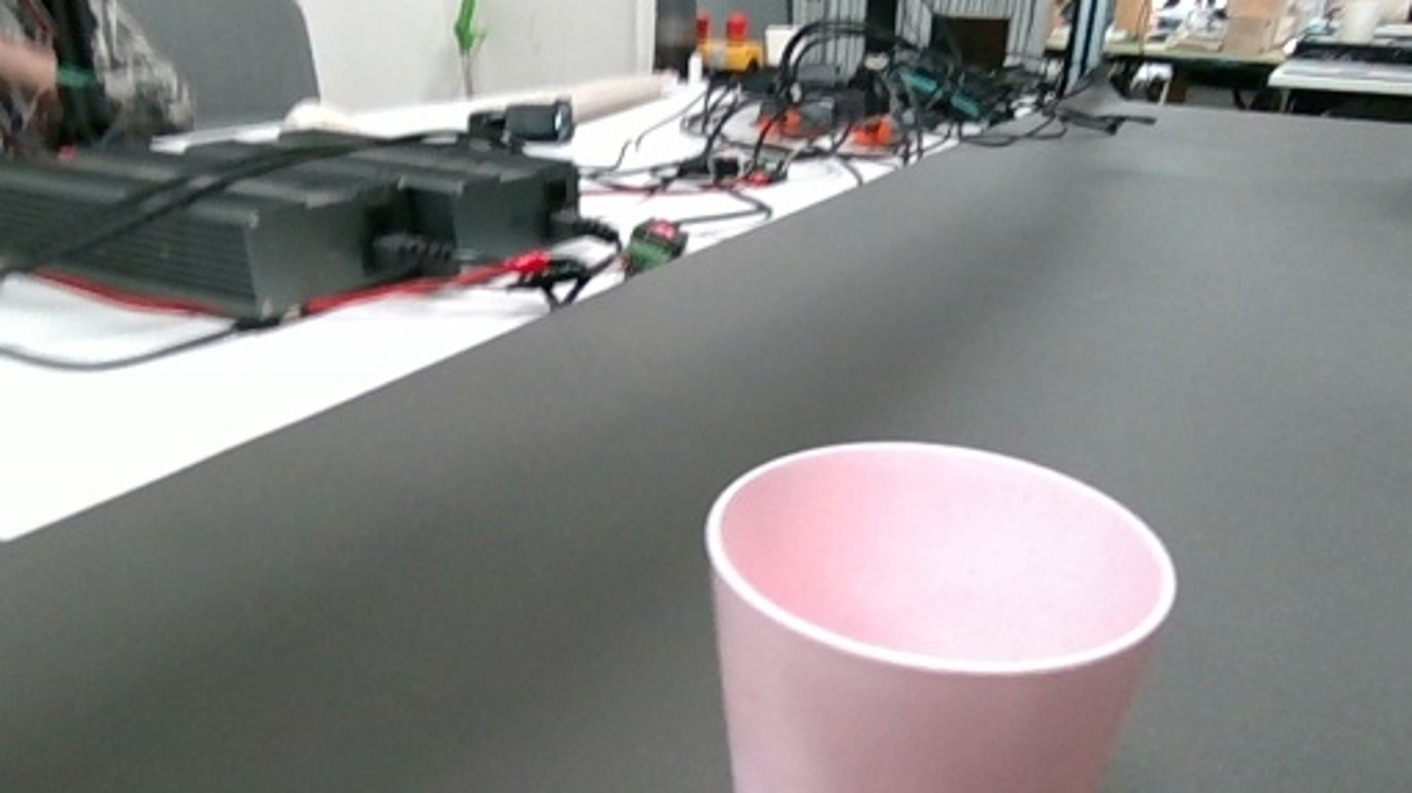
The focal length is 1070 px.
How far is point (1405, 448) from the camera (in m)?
0.434
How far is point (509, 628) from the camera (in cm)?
30.2
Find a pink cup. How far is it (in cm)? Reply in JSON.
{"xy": [940, 614], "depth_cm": 21.3}
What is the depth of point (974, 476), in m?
0.201
